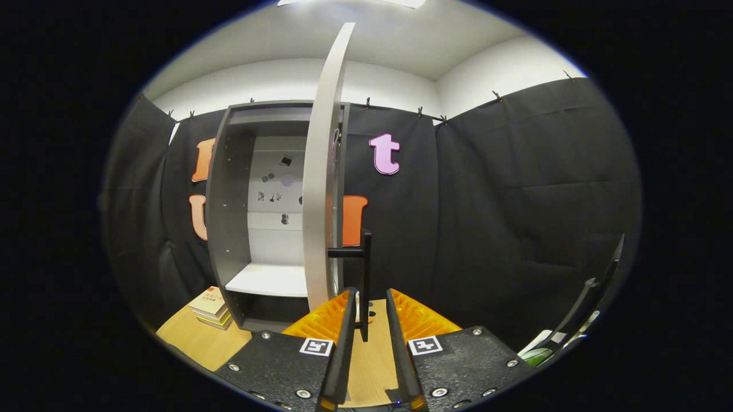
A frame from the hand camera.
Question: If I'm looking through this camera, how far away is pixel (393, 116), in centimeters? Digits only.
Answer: 106

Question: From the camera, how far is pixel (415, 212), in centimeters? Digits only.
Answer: 108

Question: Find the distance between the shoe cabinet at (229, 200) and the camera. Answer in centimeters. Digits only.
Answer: 48

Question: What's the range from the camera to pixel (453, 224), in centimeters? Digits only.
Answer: 106

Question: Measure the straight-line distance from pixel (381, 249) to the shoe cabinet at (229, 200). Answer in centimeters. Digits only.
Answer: 82

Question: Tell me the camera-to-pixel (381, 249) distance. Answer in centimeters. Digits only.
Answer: 105

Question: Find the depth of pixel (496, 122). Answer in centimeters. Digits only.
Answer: 75

